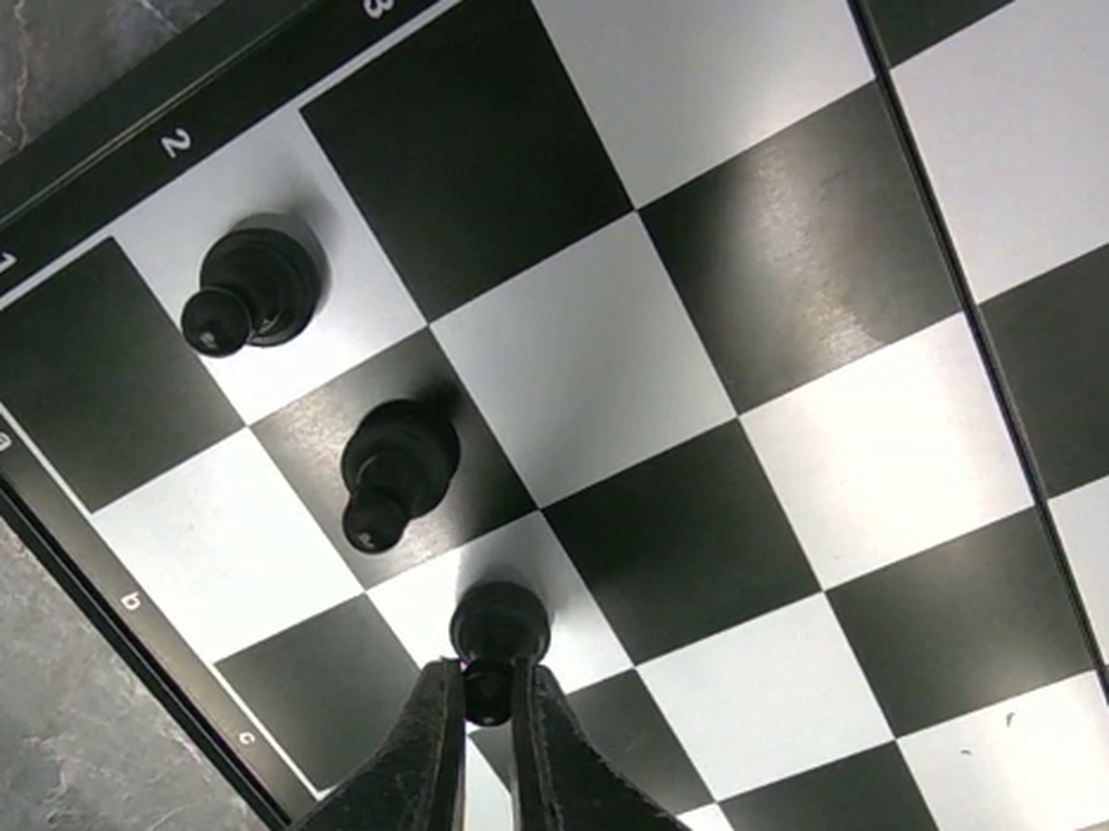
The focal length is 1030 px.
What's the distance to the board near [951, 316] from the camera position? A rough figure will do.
0.13 meters.
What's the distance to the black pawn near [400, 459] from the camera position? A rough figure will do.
0.14 meters.
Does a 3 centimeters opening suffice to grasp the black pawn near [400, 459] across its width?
yes
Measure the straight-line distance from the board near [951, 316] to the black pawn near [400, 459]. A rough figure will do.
0.08 meters
